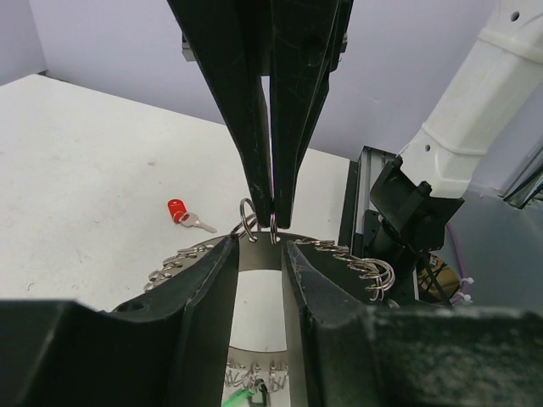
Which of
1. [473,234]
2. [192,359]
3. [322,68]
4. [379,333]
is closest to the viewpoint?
[379,333]

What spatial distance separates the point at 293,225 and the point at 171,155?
0.802 feet

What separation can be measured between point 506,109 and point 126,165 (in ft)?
1.63

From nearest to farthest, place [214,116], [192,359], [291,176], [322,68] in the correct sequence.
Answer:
[192,359] < [322,68] < [291,176] < [214,116]

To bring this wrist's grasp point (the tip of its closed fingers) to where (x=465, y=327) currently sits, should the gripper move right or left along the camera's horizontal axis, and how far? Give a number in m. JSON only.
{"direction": "right", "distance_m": 0.024}

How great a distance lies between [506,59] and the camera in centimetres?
26.4

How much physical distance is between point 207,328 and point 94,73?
2.680 ft

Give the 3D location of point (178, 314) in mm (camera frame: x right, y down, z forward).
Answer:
(-18, 22, 67)

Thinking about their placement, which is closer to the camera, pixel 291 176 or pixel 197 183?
pixel 291 176

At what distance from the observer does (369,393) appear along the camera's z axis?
0.03 meters

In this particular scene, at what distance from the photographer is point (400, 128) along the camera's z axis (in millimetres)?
640

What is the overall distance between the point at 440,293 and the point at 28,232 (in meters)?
0.52

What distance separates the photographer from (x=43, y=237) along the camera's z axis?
402 millimetres

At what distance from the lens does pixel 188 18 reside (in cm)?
10.1

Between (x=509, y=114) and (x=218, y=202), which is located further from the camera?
(x=218, y=202)

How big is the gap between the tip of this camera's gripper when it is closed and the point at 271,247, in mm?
18

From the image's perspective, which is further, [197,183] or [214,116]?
[214,116]

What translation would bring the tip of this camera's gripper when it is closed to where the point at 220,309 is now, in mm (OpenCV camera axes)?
(-11, 15, -45)

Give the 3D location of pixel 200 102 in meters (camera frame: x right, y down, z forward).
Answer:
(-0.148, -0.225, 0.711)

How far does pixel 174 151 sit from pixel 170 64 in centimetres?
22.1

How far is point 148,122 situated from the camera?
0.64 m

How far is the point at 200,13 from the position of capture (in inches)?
3.95

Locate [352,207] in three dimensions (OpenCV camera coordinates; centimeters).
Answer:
(13.5, 0.0, 54.3)

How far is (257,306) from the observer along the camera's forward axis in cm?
37.8

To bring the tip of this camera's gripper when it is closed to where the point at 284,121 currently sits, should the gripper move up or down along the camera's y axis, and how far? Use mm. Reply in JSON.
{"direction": "up", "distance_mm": 49}

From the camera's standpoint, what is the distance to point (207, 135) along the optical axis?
25.01 inches

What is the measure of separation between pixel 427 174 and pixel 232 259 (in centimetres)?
27.3
